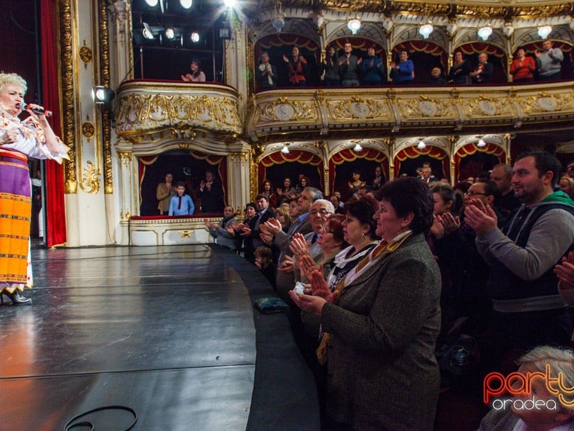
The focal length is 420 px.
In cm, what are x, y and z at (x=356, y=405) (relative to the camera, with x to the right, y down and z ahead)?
(23, 63, 140)

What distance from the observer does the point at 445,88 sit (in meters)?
11.0

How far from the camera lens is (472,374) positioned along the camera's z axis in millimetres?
1977

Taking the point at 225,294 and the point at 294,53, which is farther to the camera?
the point at 294,53

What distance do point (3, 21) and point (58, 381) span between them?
1030cm

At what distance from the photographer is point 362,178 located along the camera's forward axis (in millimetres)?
12392

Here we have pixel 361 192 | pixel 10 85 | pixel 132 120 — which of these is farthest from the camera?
pixel 132 120

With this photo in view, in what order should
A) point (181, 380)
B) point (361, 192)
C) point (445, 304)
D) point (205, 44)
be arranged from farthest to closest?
point (205, 44), point (361, 192), point (445, 304), point (181, 380)

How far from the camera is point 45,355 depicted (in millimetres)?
2166

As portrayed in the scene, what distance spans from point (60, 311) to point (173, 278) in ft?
4.83

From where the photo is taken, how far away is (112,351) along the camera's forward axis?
2217 mm

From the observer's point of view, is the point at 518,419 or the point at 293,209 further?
the point at 293,209

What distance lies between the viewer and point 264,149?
1093cm

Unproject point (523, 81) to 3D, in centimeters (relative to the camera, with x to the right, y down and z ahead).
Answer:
(645, -367, 1171)

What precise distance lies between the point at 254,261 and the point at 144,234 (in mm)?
4935

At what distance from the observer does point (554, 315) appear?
1840 mm

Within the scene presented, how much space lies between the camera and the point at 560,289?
1.74 meters

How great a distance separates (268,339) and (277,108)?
860 centimetres

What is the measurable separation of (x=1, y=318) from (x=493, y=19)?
545 inches

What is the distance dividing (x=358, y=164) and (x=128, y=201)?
6.49m

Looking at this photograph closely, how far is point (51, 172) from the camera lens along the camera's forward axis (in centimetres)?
885

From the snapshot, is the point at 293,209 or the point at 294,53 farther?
the point at 294,53

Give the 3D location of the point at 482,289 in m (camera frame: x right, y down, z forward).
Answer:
(1.08, 0.41, 2.38)
